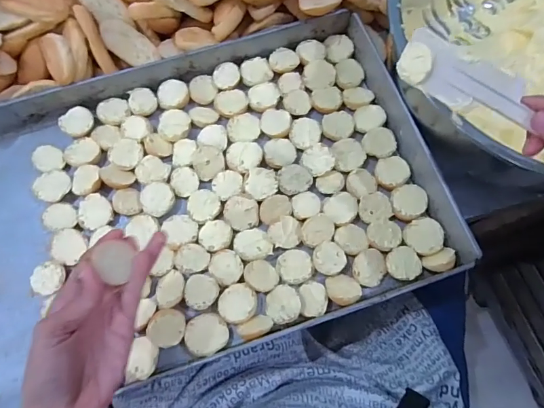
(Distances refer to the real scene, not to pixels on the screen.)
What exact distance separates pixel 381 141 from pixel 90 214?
1.217ft

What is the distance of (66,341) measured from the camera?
281 mm

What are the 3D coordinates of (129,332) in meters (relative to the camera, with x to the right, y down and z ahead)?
(-0.117, 0.106, 0.320)

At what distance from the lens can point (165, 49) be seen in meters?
0.506

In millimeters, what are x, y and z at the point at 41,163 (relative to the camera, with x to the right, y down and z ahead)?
(-290, -51, 486)

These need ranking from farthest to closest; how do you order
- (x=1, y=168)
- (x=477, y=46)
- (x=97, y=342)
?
(x=477, y=46)
(x=1, y=168)
(x=97, y=342)

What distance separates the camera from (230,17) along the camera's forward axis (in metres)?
0.502

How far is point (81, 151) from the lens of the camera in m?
0.495

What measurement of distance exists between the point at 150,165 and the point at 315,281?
24.7 centimetres

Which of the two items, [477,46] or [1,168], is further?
[477,46]

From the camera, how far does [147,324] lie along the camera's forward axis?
426mm

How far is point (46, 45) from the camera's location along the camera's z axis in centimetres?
48.5

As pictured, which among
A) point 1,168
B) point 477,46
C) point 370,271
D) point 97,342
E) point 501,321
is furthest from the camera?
point 501,321

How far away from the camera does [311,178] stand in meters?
0.492

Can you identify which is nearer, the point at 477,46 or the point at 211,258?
the point at 211,258

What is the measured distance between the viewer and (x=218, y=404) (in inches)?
17.25

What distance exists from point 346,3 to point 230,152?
0.856ft

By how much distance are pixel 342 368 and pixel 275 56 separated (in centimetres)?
41.5

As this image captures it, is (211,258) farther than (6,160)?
No

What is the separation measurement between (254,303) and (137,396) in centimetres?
17.2

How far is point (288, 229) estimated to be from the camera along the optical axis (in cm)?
46.6

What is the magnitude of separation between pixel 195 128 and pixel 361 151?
0.718ft

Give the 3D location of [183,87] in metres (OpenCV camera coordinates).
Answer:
(-0.118, -0.155, 0.519)
